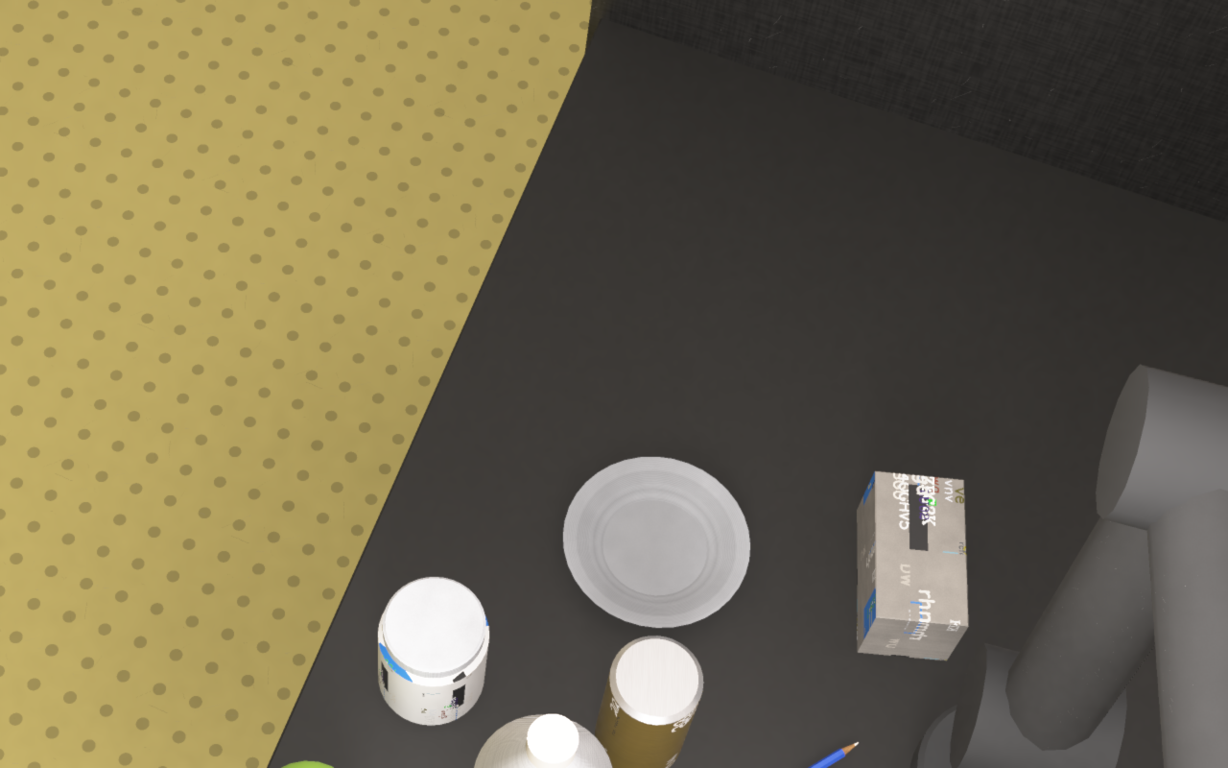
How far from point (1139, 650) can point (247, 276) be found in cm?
140.7

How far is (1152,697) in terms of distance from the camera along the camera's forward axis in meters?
1.568

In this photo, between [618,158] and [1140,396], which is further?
[618,158]

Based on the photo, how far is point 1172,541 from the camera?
43.26 inches

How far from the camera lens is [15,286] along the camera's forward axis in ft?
7.732

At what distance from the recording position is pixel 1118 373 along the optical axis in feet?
5.623

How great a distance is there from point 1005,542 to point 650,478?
291 mm

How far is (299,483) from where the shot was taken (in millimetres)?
2267

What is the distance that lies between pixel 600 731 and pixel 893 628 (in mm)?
235

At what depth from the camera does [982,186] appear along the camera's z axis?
5.900 feet

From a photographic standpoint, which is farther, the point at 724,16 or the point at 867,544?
the point at 724,16

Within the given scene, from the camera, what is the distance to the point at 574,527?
1.575 m

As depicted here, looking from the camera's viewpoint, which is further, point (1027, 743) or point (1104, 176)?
point (1104, 176)

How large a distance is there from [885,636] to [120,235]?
4.059ft

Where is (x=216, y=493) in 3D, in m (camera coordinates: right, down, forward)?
(-0.444, 0.123, 2.251)

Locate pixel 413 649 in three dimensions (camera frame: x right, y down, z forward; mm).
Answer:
(-141, 186, 1415)

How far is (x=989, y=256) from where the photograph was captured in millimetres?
1761
